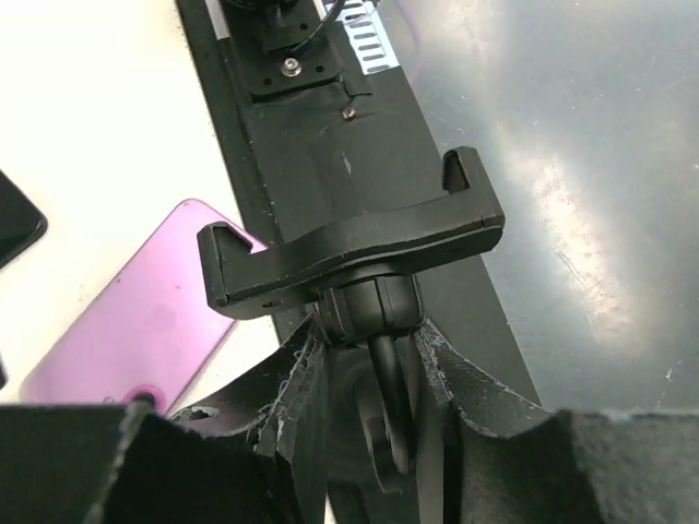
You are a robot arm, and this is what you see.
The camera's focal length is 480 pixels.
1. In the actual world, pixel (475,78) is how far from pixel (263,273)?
31.3 centimeters
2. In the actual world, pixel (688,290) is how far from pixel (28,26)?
51.8 centimeters
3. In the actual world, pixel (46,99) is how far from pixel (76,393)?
20.7 centimeters
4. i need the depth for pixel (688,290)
32.5 centimeters
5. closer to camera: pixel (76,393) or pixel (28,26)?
Pixel (76,393)
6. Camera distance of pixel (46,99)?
34.4 centimeters
